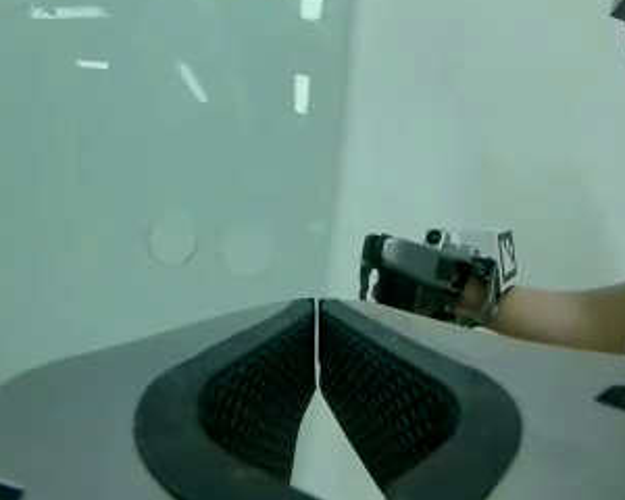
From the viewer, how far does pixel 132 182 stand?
19.74 inches

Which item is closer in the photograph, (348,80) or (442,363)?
(442,363)

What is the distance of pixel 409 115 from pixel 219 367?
20.42 inches

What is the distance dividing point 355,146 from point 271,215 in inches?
7.06

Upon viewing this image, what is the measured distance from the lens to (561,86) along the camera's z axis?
46.2 cm

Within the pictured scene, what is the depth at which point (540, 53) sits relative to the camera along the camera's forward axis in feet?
1.510

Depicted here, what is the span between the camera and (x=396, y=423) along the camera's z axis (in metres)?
0.082

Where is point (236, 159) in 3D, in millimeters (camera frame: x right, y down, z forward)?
(-130, -149, 507)

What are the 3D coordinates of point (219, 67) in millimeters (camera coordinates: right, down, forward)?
(-177, -328, 498)

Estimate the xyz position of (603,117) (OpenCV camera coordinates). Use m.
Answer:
(0.591, -0.219, 0.457)

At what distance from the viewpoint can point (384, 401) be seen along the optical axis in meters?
0.086

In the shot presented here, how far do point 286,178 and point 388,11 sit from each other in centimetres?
39.0

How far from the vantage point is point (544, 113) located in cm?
47.0

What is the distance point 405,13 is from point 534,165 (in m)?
0.383

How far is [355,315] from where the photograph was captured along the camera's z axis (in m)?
0.106

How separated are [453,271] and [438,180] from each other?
0.262 metres

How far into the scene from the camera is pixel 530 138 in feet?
1.560

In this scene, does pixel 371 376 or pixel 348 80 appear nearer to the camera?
pixel 371 376

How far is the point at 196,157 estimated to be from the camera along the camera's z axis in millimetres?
505

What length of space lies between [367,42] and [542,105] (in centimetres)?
36.1

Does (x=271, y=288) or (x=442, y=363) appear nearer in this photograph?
(x=442, y=363)
